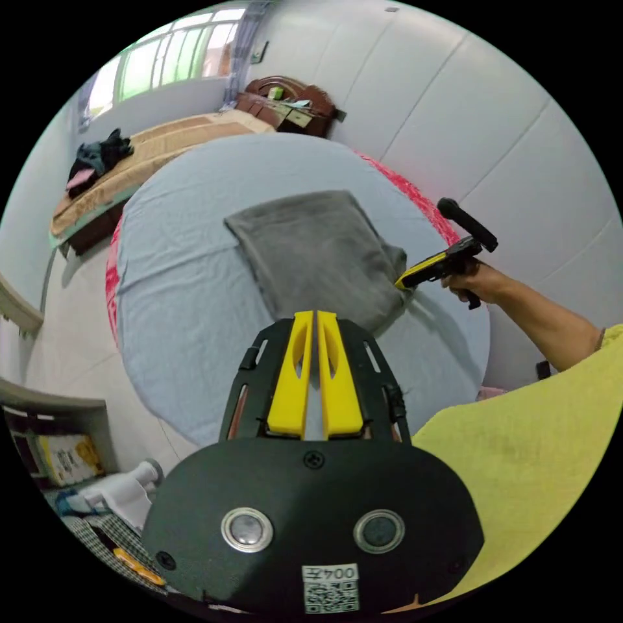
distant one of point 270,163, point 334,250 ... point 270,163
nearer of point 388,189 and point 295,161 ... point 295,161
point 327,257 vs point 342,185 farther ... point 342,185
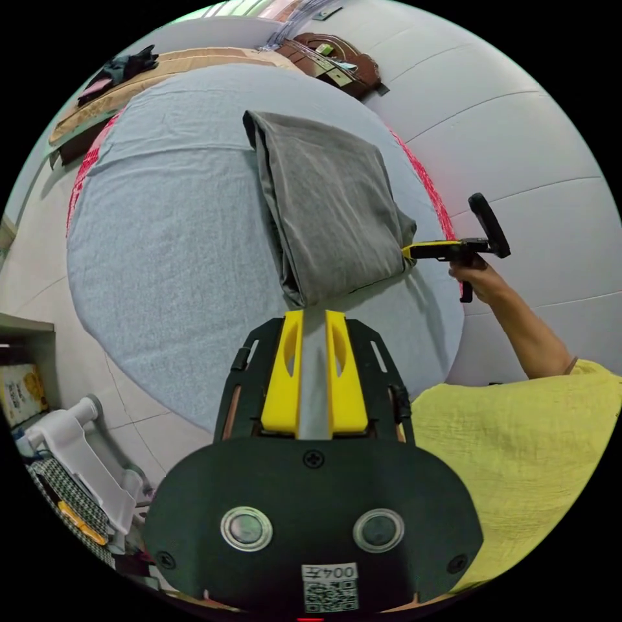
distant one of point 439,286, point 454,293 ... point 454,293
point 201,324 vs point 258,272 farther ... point 258,272
